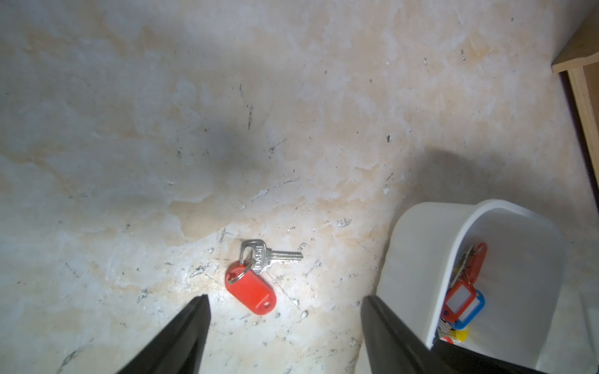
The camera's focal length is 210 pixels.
Can u tell how long the red-tagged key at (248, 289) is
Measure in inches. Answer in a sentence.
It measures roughly 1.9 inches.
Estimate depth: the red-tagged key at (248, 289). Measure in inches. Answer in a sentence.
The red-tagged key at (248, 289) sits about 6.3 inches away.
